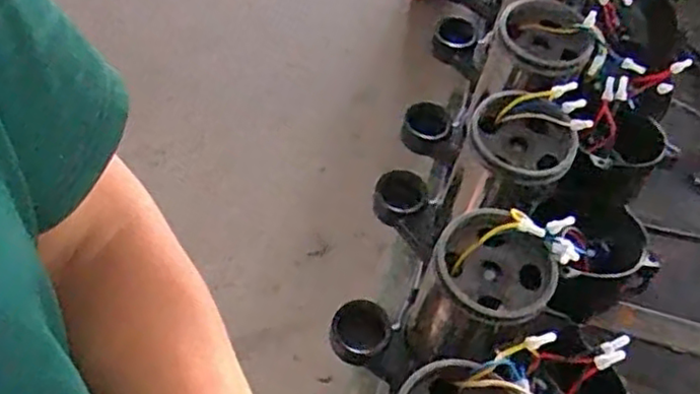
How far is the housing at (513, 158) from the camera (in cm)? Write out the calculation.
Edges: (515, 90), (515, 206)
Real size: about 10.0 cm
Size in the image = 206 - 90 = 116 px
Focal length: about 680 px
Depth = focal length * real size / size in the image = 680 * 10.0 / 116 = 58.6 cm
